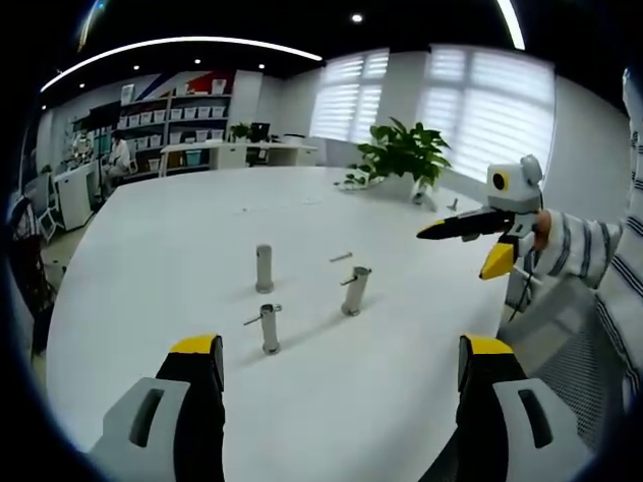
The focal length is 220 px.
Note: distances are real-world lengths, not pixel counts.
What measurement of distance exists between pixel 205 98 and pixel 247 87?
1136 mm

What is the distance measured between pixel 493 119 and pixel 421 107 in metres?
0.971

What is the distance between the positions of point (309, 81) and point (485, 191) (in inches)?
169.62

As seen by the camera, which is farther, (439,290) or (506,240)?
(439,290)

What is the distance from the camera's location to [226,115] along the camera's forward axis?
13.419ft

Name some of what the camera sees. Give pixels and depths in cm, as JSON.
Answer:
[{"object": "pins", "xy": [264, 268], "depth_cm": 26.8}, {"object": "potted plant", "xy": [401, 155], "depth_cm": 79.5}]

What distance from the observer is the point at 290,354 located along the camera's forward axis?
0.205m

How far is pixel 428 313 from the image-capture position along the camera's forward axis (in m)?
0.282

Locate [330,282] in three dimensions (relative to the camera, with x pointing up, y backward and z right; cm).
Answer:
(-6.3, -32.6, 1.3)

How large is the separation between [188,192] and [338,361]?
2.214ft

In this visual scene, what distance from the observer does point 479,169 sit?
182.0 cm

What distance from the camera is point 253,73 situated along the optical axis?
4077 millimetres

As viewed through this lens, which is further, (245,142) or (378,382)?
(245,142)

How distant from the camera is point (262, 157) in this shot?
3.871 metres

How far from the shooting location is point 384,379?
7.29 inches

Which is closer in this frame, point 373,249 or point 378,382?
point 378,382

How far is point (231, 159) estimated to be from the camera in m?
2.554

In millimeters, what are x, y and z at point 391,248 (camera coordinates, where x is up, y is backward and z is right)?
(-16, -457, 152)
